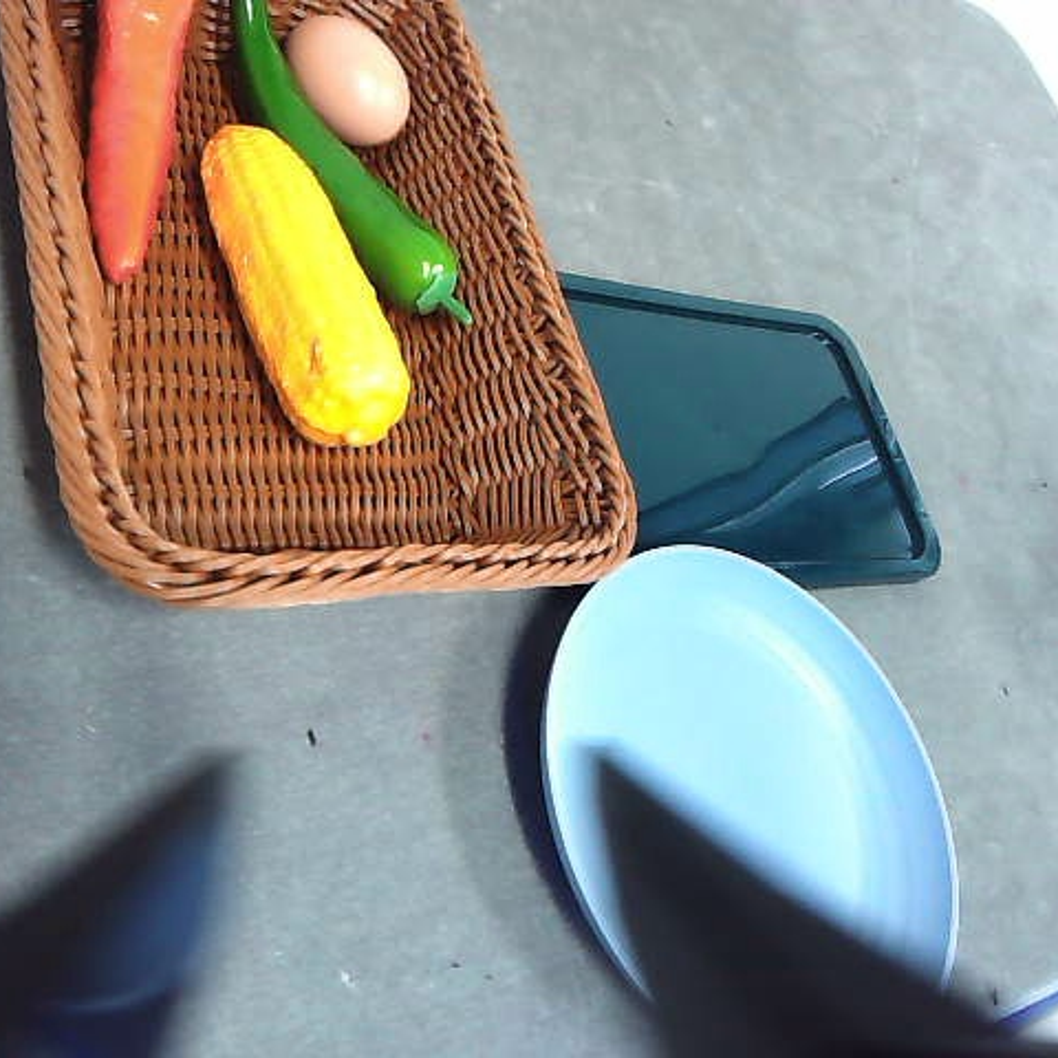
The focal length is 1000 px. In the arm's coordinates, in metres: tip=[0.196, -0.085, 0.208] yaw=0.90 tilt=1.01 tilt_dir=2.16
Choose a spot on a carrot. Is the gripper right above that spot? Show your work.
Carrot: pixel (135, 122)
Spot straight below the gripper: (100, 1001)
Offset right in the picture ≈ -0.045 m (measured in the arm's xy plane; from this camera angle, the point appears right of the landing spot)
Offset up in the picture ≈ 0.266 m
Picture right, in the arm's axes = (cos(yaw), sin(yaw)) = (cos(0.90), sin(0.90)) = (0.622, 0.783)
Picture up, in the arm's axes = (-sin(yaw), cos(yaw)) = (-0.783, 0.622)
Move = offset right × picture right + offset up × picture up = -0.045 × (0.622, 0.783) + 0.266 × (-0.783, 0.622) = (-0.236, 0.130) m
New position = tip + move = (0.196, -0.085) + (-0.236, 0.130) = (-0.040, 0.045) m
Length of the move = √((-0.236)² + 0.130²) = 0.269 m
Lined up (within 0.02 m)? 0.269 ≥ 0.02, so no
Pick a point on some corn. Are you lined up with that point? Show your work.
Corn: pixel (303, 285)
Spot straight below the gripper: (100, 1001)
Offset right in the picture ≈ 0.017 m
Offset up in the picture ≈ 0.210 m
Picture right, in the arm's axes = (cos(yaw), sin(yaw)) = (cos(0.90), sin(0.90)) = (0.622, 0.783)
Picture up, in the arm's axes = (-sin(yaw), cos(yaw)) = (-0.783, 0.622)
Move = offset right × picture right + offset up × picture up = 0.017 × (0.622, 0.783) + 0.210 × (-0.783, 0.622) = (-0.154, 0.144) m
New position = tip + move = (0.196, -0.085) + (-0.154, 0.144) = (0.042, 0.059) m
Length of the move = √((-0.154)² + 0.144²) = 0.211 m
Lined up (within 0.02 m)? 0.211 ≥ 0.02, so no
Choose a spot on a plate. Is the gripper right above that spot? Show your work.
Plate: pixel (748, 752)
Spot straight below the gripper: (100, 1001)
Offset right in the picture ≈ 0.247 m
Offset up in the picture ≈ 0.109 m
Picture right, in the arm's axes = (cos(yaw), sin(yaw)) = (cos(0.90), sin(0.90)) = (0.622, 0.783)
Picture up, in the arm's axes = (-sin(yaw), cos(yaw)) = (-0.783, 0.622)
Move = offset right × picture right + offset up × picture up = 0.247 × (0.622, 0.783) + 0.109 × (-0.783, 0.622) = (0.068, 0.261) m
New position = tip + move = (0.196, -0.085) + (0.068, 0.261) = (0.264, 0.176) m
Length of the move = √(0.068² + 0.261²) = 0.270 m
Lined up (within 0.02 m)? 0.270 ≥ 0.02, so no
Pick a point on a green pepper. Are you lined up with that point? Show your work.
Green pepper: pixel (353, 186)
Spot straight below the gripper: (100, 1001)
Offset right in the picture ≈ 0.037 m
Offset up in the picture ≈ 0.286 m
Picture right, in the arm's axes = (cos(yaw), sin(yaw)) = (cos(0.90), sin(0.90)) = (0.622, 0.783)
Picture up, in the arm's axes = (-sin(yaw), cos(yaw)) = (-0.783, 0.622)
Move = offset right × picture right + offset up × picture up = 0.037 × (0.622, 0.783) + 0.286 × (-0.783, 0.622) = (-0.201, 0.207) m
New position = tip + move = (0.196, -0.085) + (-0.201, 0.207) = (-0.005, 0.122) m
Length of the move = √((-0.201)² + 0.207²) = 0.289 m
Lined up (within 0.02 m)? 0.289 ≥ 0.02, so no
